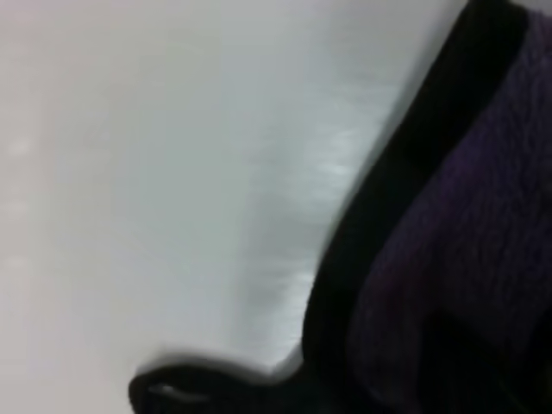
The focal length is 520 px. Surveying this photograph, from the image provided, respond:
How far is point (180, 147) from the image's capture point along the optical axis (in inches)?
4.90

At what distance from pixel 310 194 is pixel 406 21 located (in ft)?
0.140

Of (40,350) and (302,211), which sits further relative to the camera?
(40,350)

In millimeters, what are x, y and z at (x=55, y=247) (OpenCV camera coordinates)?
(-56, 9, 137)

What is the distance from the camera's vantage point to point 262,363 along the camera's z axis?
138 millimetres

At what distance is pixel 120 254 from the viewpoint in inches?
5.29

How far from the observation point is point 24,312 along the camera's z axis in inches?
5.66

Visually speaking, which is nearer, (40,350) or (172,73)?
(172,73)

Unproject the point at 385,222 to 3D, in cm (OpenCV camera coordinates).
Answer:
(2.7, 0.3, 12.5)

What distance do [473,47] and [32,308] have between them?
12.7 centimetres

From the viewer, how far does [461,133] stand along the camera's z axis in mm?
119

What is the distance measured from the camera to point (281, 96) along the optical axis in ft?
0.387

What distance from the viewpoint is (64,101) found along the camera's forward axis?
12.5 cm

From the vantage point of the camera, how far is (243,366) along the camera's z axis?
0.455 feet

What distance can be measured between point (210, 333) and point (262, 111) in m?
0.059

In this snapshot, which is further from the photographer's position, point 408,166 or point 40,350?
point 40,350

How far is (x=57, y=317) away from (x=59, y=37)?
73mm
